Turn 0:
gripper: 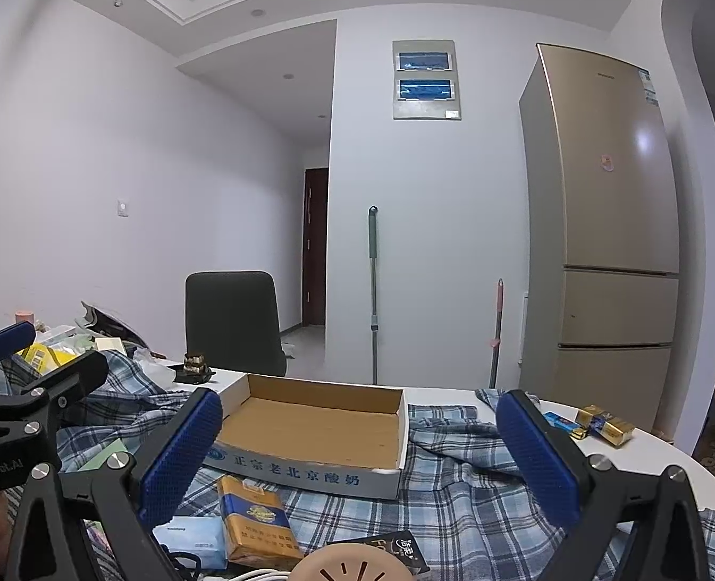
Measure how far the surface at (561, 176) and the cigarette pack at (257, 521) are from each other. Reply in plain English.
approx 1.113 m
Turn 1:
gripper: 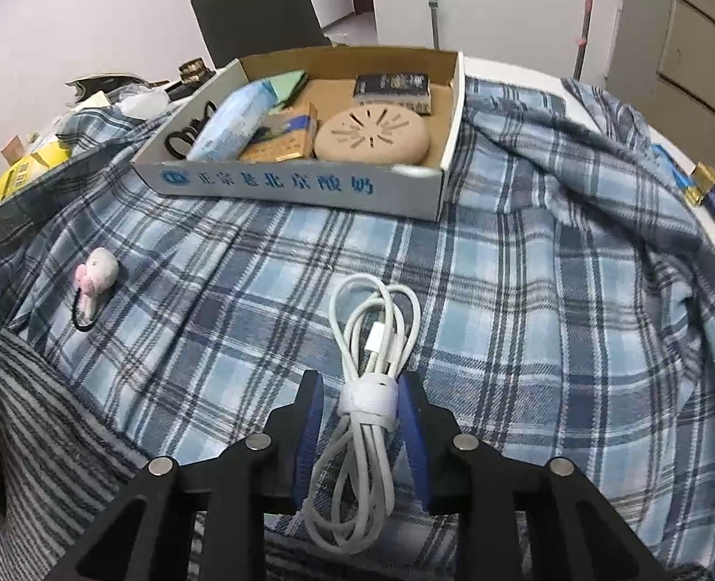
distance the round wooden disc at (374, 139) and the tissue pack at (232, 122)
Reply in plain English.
~0.099 m
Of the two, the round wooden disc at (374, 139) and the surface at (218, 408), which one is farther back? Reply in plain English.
The round wooden disc at (374, 139) is the farther one.
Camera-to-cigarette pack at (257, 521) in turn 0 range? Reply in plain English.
The depth is 0.186 m.
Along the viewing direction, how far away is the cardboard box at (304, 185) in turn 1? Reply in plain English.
It's roughly 0.184 m from the lens.
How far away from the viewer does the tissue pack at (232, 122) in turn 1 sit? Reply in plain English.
It's about 0.192 m away.
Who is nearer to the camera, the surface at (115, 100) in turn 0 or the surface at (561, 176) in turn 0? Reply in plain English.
The surface at (561, 176) in turn 0 is closer to the camera.
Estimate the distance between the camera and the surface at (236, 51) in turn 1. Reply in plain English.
Roughly 0.825 m.
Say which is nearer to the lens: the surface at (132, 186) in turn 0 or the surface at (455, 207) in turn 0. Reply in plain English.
The surface at (455, 207) in turn 0, I think.
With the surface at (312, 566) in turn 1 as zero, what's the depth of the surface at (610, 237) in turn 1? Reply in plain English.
0.070 m more distance.
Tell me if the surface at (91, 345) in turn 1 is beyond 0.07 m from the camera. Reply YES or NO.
YES
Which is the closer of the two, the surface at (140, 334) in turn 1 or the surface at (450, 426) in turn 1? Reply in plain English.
That's the surface at (450, 426) in turn 1.
